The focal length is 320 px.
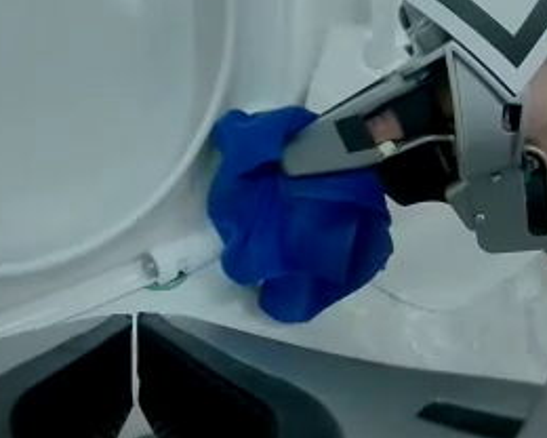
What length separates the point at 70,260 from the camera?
16.8cm

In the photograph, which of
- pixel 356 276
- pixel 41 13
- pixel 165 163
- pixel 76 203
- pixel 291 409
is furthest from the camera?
pixel 356 276

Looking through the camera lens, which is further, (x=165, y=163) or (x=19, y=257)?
(x=165, y=163)

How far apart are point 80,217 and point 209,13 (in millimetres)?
146

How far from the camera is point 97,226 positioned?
17.6cm

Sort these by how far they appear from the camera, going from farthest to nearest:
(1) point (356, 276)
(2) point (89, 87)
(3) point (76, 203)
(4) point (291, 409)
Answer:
(1) point (356, 276) > (3) point (76, 203) > (2) point (89, 87) > (4) point (291, 409)

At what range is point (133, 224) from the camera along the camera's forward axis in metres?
0.193

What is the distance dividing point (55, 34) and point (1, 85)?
0.120 ft

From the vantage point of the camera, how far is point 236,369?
73mm

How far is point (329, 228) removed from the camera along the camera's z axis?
211 millimetres

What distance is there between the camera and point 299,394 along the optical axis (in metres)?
0.067

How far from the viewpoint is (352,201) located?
0.665ft

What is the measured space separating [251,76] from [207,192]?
87mm

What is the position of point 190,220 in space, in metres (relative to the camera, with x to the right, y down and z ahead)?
(-0.058, 0.002, 0.229)

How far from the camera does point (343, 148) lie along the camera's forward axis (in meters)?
0.181

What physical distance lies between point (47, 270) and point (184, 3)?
180 mm

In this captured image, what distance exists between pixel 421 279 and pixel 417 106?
0.685m

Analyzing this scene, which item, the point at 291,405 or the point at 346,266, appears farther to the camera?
the point at 346,266

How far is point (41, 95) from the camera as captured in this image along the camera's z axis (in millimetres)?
114

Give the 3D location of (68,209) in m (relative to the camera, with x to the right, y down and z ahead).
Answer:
(-0.113, -0.002, 0.155)

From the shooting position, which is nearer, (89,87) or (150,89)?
(89,87)

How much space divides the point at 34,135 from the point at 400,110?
18.2cm

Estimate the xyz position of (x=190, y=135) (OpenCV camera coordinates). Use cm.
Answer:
(-5.1, -5.3, 19.5)
